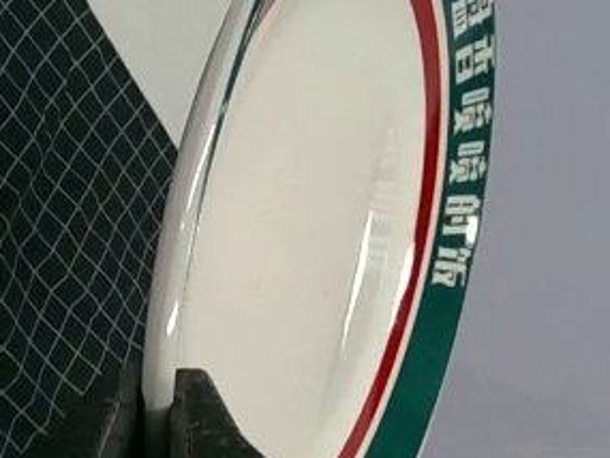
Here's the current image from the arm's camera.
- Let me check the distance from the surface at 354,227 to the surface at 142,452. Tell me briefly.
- Measured in 3D, the distance from the surface at 354,227 to the surface at 142,452 is 12.5 cm.
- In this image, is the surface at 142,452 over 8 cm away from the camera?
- yes
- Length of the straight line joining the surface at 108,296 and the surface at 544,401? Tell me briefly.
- The straight-line distance between the surface at 108,296 and the surface at 544,401 is 39.9 cm.
